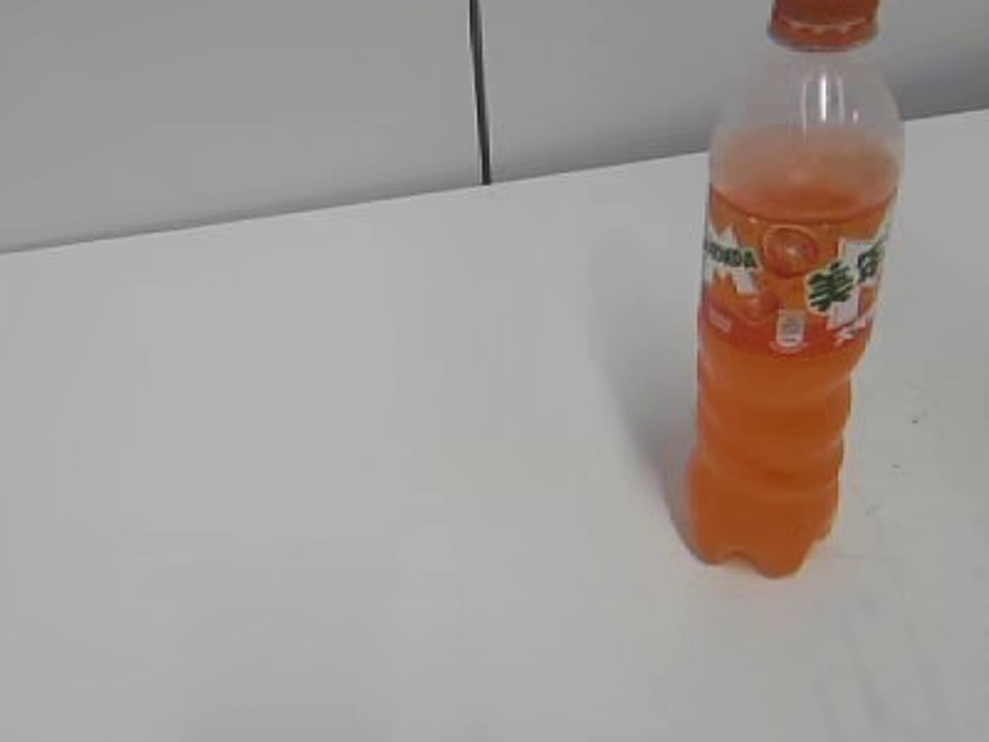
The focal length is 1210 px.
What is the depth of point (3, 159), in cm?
71.8
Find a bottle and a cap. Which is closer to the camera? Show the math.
Bottle: pixel (789, 310), depth ≈ 41.9 cm
Cap: pixel (827, 3), depth ≈ 35.3 cm
Comparison: 35.3 < 41.9
Closer: cap
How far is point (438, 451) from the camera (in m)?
0.58
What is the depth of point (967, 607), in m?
0.49
